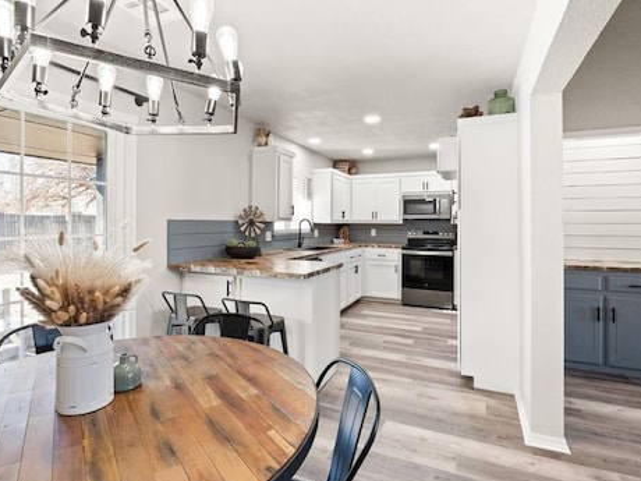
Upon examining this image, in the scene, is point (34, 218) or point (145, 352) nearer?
point (145, 352)

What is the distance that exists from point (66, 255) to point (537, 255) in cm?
222

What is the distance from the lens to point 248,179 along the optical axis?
4243mm

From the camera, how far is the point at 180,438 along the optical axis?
3.10 feet

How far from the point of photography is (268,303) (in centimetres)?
283

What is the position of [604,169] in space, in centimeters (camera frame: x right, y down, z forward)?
(253, -64, 336)

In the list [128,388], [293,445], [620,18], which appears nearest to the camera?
[293,445]

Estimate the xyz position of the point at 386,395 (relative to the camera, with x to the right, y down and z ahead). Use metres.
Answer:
(0.48, 1.13, 2.78)

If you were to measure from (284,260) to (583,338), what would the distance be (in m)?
2.63

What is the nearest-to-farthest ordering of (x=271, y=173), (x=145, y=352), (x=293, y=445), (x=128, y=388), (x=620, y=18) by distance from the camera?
1. (x=293, y=445)
2. (x=128, y=388)
3. (x=145, y=352)
4. (x=620, y=18)
5. (x=271, y=173)

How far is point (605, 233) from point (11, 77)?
164 inches

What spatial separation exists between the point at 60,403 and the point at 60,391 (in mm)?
34

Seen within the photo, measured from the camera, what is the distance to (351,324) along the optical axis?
469cm

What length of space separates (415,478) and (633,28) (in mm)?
3143

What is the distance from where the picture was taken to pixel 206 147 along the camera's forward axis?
11.6 ft

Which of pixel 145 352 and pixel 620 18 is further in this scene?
pixel 620 18

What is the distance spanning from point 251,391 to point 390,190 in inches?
210

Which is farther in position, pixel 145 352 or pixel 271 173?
pixel 271 173

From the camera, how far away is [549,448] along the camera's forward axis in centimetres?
213

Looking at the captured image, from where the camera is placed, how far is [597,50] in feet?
8.49

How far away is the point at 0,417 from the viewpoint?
1.04m

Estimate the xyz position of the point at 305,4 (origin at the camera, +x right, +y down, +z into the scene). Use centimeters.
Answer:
(-8, -126, 197)

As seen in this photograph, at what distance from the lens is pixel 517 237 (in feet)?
8.96
